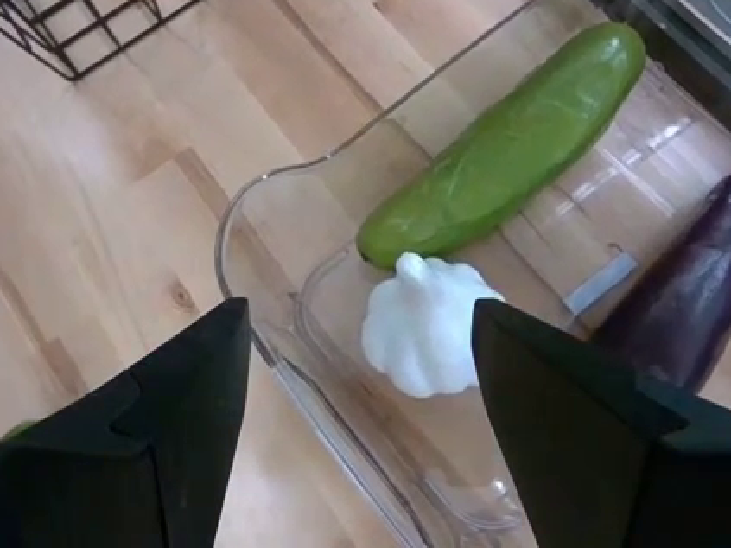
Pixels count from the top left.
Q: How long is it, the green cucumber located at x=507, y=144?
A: about 6.2 inches
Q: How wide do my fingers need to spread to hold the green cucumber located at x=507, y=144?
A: about 1.7 inches
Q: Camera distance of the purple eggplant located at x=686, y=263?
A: about 9.1 inches
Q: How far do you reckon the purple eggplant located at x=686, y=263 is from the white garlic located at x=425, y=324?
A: about 4.6 inches
